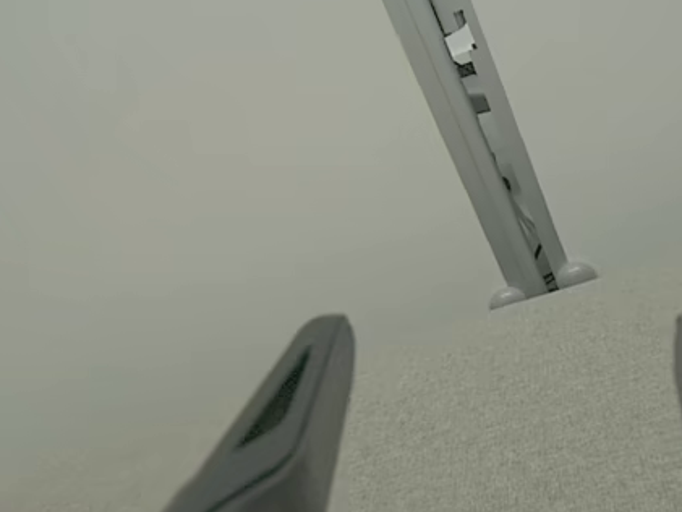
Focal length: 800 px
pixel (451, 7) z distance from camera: 66.0 centimetres
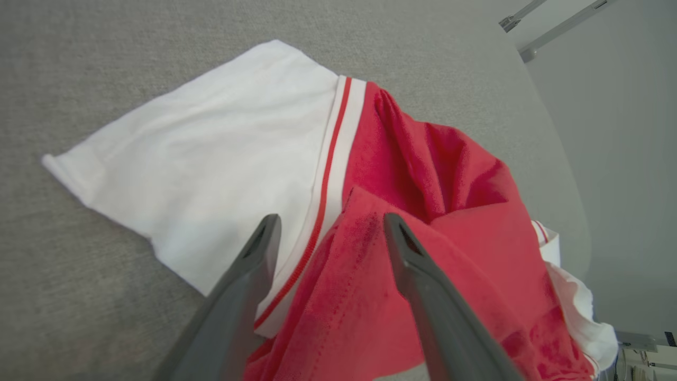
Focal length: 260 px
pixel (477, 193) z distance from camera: 16.4 centimetres
